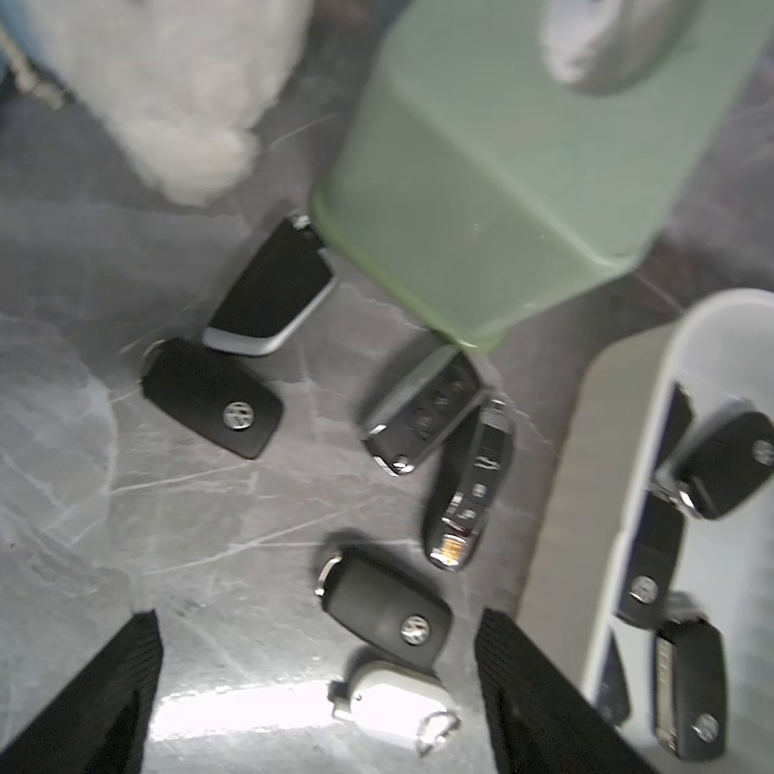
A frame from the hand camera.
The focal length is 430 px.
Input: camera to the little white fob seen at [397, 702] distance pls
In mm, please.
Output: The estimated depth of the little white fob seen at [397, 702] from the camera is 206 millimetres.
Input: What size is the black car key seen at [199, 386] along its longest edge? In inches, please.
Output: Measured along its longest side, the black car key seen at [199, 386] is about 2.5 inches.
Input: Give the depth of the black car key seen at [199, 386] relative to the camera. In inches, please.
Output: Looking through the camera, the black car key seen at [199, 386] is about 7.8 inches away.
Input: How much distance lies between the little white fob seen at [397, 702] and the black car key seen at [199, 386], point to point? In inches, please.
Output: The real-world distance between the little white fob seen at [397, 702] and the black car key seen at [199, 386] is approximately 6.6 inches.
